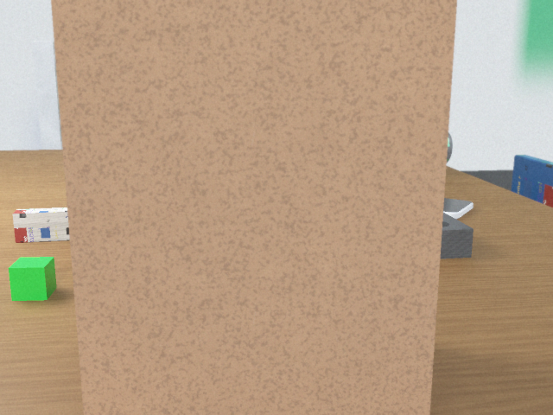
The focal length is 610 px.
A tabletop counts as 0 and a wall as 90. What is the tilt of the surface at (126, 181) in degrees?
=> 90
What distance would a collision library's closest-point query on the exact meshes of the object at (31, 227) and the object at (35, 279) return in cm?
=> 13.2
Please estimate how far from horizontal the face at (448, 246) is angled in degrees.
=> 90
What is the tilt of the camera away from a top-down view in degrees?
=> 77
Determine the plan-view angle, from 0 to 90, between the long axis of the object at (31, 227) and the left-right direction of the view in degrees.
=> 11
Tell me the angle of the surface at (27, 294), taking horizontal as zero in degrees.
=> 90
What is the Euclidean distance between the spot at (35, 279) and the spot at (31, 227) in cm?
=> 16.3
